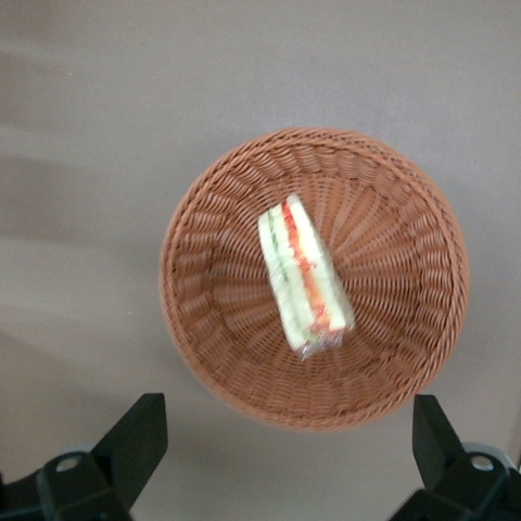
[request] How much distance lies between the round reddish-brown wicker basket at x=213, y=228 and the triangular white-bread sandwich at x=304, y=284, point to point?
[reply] About 0.134 m.
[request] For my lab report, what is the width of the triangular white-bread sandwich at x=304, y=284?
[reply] About 0.054 m.
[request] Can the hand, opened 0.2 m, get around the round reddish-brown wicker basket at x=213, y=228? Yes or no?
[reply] No.
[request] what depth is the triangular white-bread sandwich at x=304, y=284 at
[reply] About 0.348 m.
